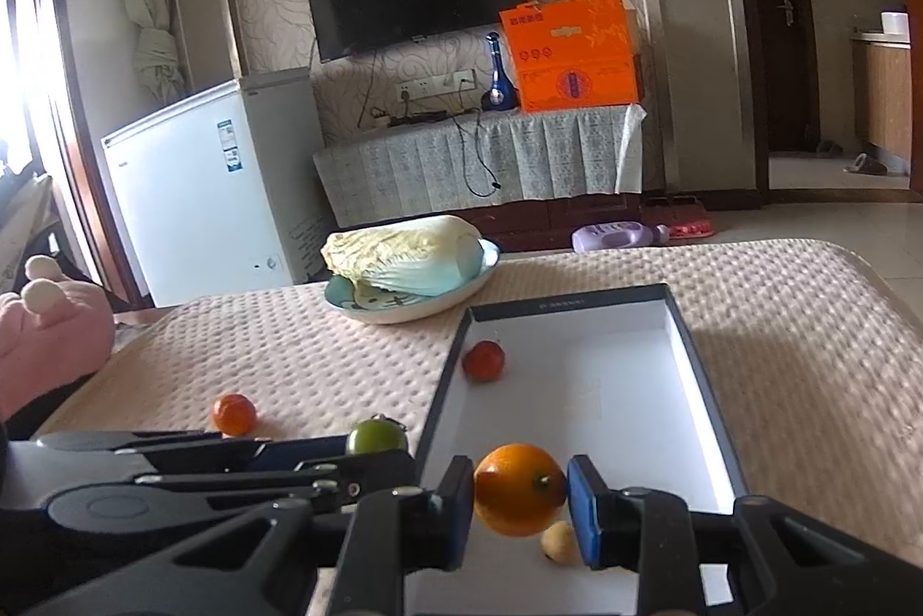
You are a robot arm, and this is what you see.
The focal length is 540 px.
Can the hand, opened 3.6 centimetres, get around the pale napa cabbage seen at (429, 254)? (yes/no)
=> no
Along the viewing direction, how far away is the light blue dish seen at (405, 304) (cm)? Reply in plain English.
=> Approximately 54 centimetres.
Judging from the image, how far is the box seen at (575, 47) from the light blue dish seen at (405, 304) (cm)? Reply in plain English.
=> Around 142 centimetres, point to point.
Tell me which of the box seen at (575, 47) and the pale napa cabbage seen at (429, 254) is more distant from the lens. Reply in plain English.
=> The box lies farther out.
